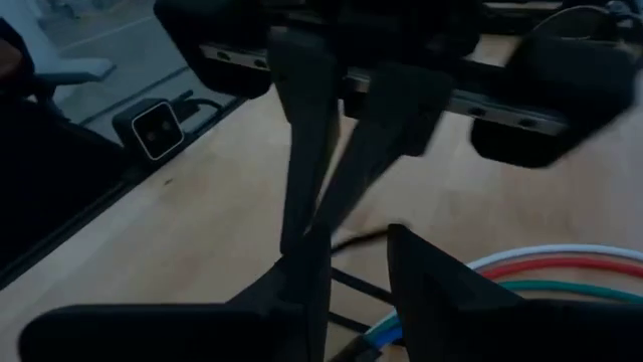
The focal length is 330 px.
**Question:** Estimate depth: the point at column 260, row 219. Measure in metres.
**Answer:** Around 0.256 m.

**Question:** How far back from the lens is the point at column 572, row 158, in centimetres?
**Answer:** It's roughly 28.0 cm from the lens.

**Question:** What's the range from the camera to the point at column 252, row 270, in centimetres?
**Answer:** Maybe 22.3 cm.

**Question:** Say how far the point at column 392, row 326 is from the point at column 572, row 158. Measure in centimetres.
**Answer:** 22.5 cm or so.

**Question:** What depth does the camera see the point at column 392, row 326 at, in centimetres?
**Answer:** I'd say 18.6 cm.

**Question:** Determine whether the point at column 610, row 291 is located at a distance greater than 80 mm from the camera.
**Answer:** yes

